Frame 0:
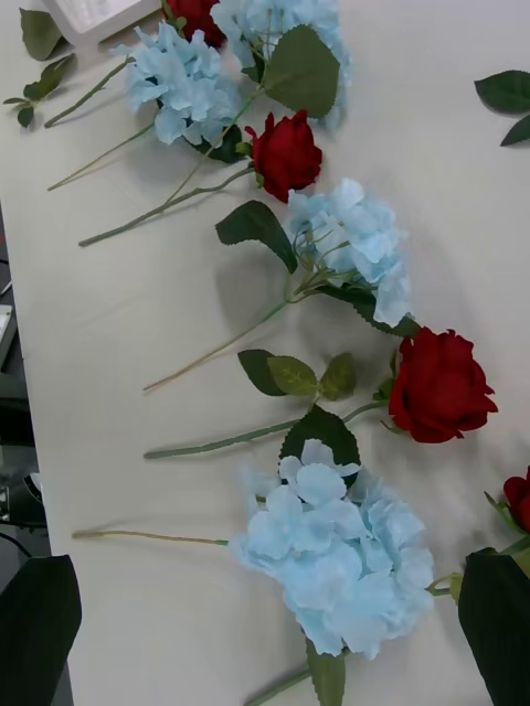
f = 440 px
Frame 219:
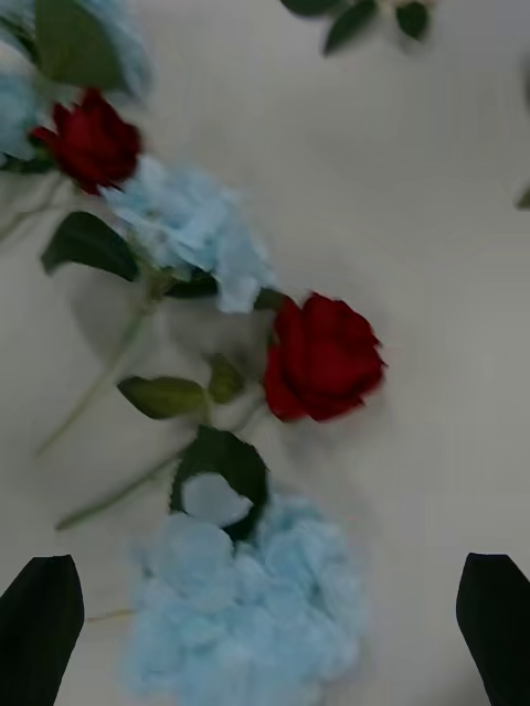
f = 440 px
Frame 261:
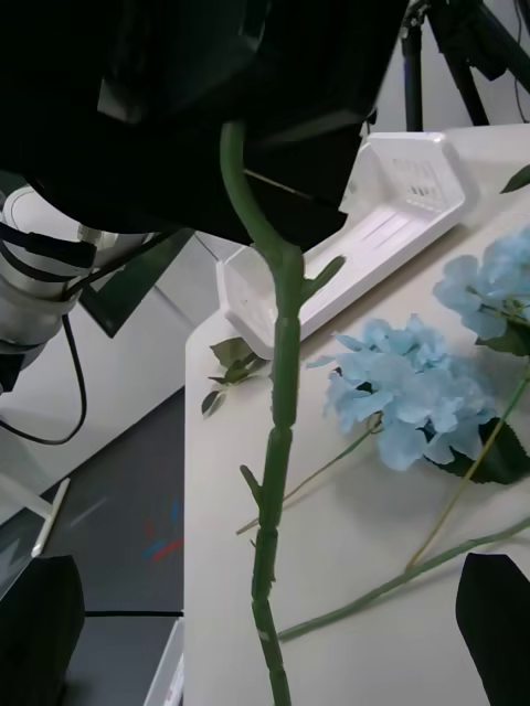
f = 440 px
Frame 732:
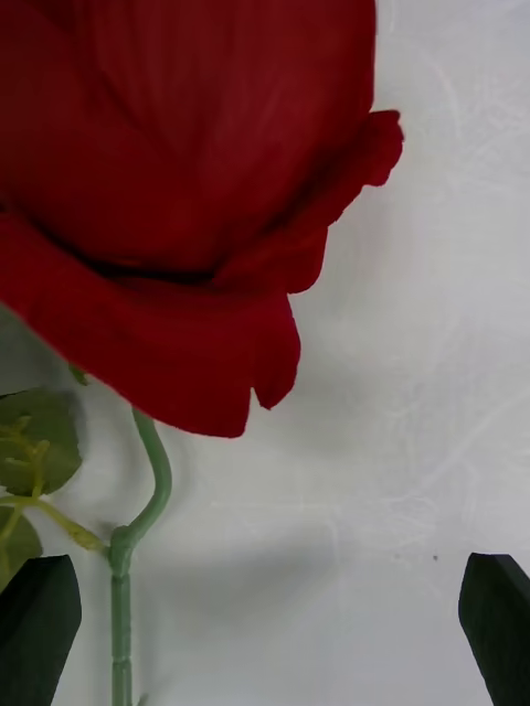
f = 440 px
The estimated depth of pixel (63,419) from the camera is 4.4 in.
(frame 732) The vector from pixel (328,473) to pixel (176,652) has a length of 3.2 in.
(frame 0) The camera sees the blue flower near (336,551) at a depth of 10.0 in.
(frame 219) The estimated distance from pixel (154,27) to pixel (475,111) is 13.2 in.
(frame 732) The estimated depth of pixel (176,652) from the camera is 5.6 in.
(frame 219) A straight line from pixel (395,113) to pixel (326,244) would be 4.8 in long.
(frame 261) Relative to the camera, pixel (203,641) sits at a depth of 15.3 in.
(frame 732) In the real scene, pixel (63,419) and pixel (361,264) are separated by 3.4 in, point to point.
